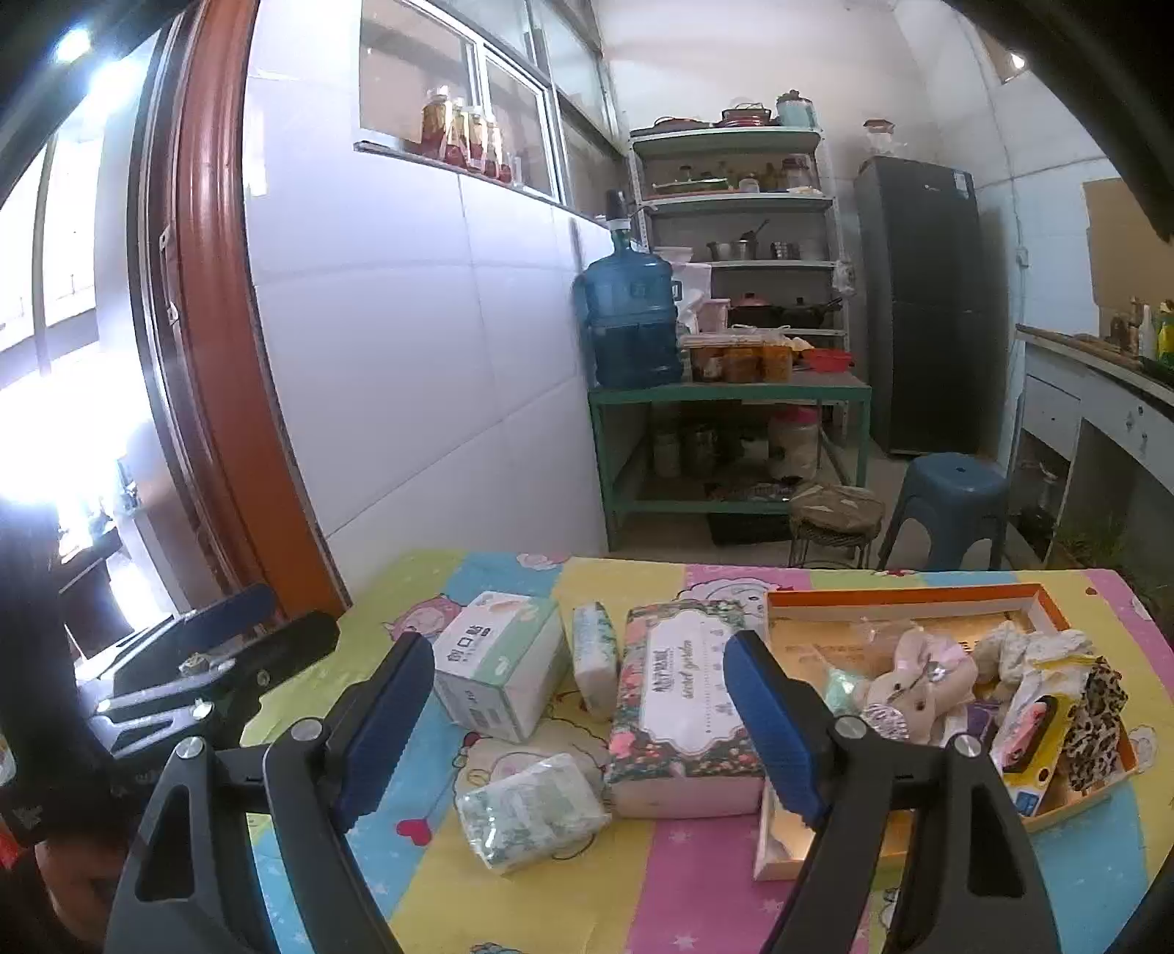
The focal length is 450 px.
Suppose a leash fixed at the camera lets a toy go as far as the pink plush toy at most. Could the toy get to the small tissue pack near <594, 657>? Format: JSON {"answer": "no"}
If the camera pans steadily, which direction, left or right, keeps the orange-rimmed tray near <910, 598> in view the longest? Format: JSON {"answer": "right"}
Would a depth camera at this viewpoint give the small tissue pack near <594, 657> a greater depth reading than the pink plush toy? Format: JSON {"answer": "yes"}
